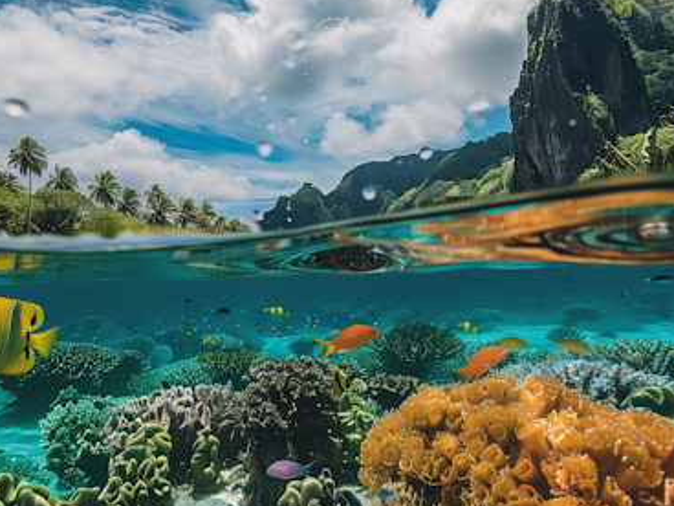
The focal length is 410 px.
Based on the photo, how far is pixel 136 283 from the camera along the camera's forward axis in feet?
69.9

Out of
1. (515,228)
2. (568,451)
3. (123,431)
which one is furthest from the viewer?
(515,228)

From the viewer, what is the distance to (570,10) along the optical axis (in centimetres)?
5386

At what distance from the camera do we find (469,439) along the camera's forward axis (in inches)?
137

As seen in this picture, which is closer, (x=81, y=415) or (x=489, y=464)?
(x=489, y=464)

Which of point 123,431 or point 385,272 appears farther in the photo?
point 385,272

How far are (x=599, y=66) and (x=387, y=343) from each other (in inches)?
2223

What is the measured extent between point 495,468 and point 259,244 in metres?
7.21

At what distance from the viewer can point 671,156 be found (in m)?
25.1

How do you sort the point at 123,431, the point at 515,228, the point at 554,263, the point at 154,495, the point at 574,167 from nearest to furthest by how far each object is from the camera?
the point at 154,495 → the point at 123,431 → the point at 515,228 → the point at 554,263 → the point at 574,167

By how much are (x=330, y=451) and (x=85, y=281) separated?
17777mm

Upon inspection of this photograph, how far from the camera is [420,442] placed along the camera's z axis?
12.0 feet

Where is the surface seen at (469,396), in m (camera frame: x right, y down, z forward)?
(1.27, 1.41, 4.06)

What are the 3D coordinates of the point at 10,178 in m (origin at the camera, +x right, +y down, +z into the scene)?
(-57.45, -12.79, 69.02)

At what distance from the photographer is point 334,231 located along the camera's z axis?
27.6 ft

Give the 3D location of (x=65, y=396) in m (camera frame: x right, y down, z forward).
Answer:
(-6.12, 3.24, 8.79)

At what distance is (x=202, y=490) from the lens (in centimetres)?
597

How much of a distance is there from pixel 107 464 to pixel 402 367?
7.45 metres

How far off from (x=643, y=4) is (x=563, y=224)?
3028 inches

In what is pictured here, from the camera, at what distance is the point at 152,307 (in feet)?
241

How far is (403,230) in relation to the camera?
8.12 metres

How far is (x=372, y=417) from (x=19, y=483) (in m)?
4.74

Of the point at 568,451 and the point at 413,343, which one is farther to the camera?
the point at 413,343
